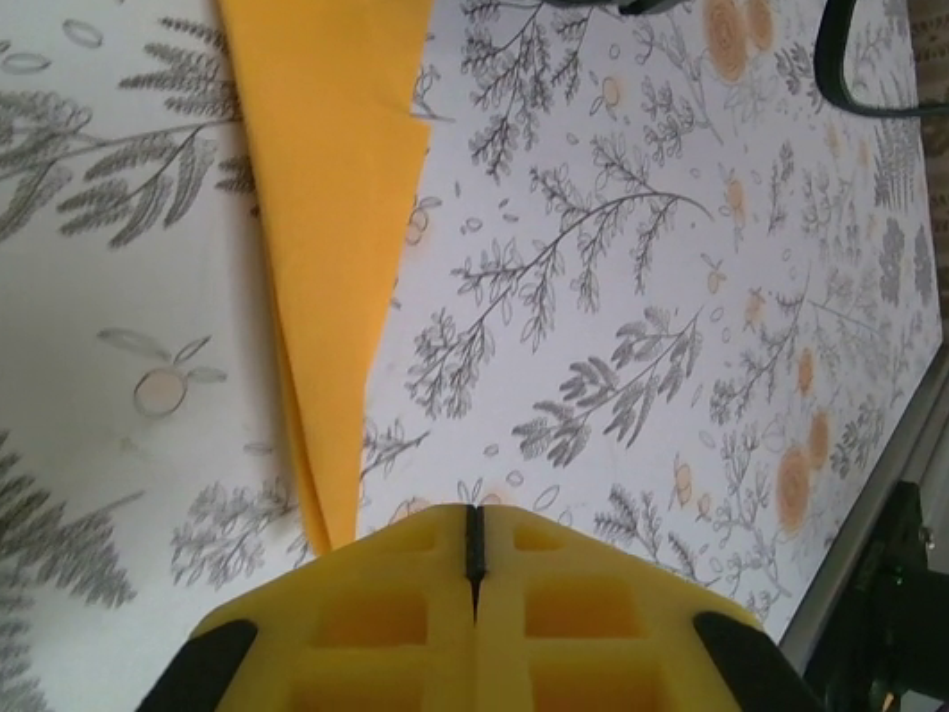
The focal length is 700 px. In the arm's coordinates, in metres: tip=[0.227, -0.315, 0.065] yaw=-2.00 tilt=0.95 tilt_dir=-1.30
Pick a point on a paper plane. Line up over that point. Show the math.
Paper plane: pixel (322, 176)
Where the gripper would land: (274, 490)
Error right in the picture ≈ 0.007 m
Error up in the picture ≈ 0.059 m
Picture right, in the arm's axes = (cos(yaw), sin(yaw)) = (cos(-2.00), sin(-2.00)) = (-0.416, -0.909)
Picture up, in the arm's axes = (-sin(yaw), cos(yaw)) = (0.909, -0.416)
Move = error right * picture right + error up * picture up = 0.007 * (-0.416, -0.909) + 0.059 * (0.909, -0.416) = (0.051, -0.031) m
Goal = tip + move = (0.227, -0.315) + (0.051, -0.031) = (0.278, -0.346) m
Length of the move = sqrt(0.051^2 + (-0.031)^2) = 0.060 m
Already lined up (within 0.02 m)? 0.060 >= 0.02, so no
